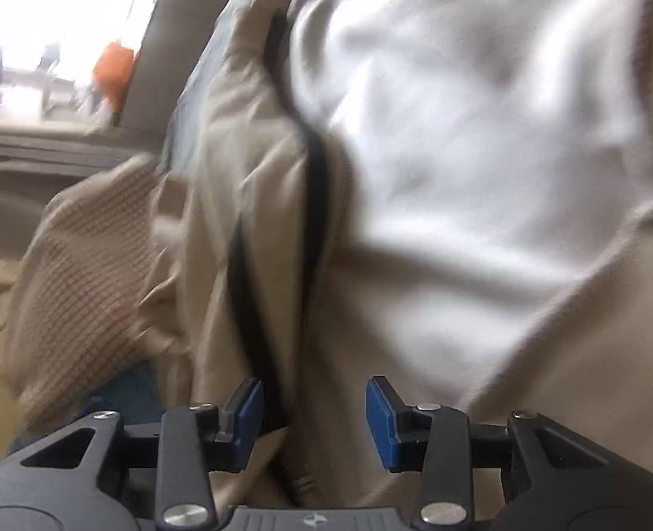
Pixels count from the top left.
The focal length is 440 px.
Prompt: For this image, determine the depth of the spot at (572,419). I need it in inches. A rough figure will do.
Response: 4 in

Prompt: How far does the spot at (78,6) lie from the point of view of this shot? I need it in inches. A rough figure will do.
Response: 64 in

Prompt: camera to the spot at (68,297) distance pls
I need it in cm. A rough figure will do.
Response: 52 cm

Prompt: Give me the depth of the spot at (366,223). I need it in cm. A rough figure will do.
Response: 21 cm

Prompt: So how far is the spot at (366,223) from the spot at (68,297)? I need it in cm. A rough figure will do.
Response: 49 cm

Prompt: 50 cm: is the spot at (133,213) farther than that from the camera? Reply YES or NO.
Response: YES

